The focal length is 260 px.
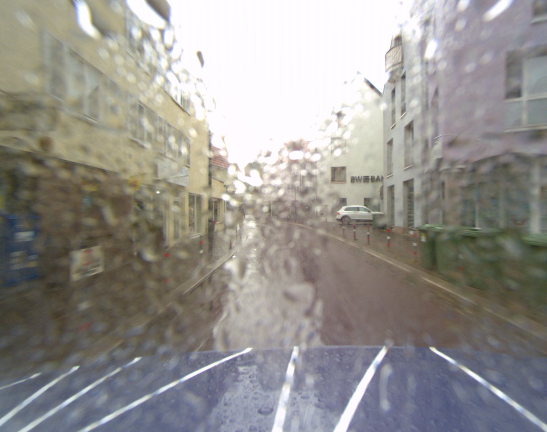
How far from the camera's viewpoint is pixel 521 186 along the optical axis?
41.2 ft

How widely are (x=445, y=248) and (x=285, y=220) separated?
2674 centimetres

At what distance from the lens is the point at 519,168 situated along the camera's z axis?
9193mm

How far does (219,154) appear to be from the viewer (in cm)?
2760

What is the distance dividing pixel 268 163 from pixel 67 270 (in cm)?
3442

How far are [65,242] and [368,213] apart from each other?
781 inches

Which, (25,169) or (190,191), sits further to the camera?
(190,191)

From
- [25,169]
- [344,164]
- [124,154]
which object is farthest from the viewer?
[344,164]

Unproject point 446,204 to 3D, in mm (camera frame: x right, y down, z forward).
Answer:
(5218, -349, 7458)

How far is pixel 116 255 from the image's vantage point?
799 cm

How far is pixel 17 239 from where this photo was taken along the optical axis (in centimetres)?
511

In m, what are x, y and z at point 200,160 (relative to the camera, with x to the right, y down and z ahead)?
(-3.96, -3.12, 15.38)

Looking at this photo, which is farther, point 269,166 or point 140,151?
point 269,166

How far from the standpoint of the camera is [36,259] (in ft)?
18.5

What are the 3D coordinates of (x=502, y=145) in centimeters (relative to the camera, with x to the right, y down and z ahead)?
(633, -193, 669)

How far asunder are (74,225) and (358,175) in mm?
24487

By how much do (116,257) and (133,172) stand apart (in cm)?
269

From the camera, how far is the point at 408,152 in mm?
13184

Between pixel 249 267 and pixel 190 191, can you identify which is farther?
pixel 190 191

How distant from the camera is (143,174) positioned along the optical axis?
31.0 feet

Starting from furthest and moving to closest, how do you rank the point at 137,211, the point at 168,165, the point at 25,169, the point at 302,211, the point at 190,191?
the point at 302,211
the point at 190,191
the point at 168,165
the point at 137,211
the point at 25,169

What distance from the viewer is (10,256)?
4997mm

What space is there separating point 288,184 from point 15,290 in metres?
34.3
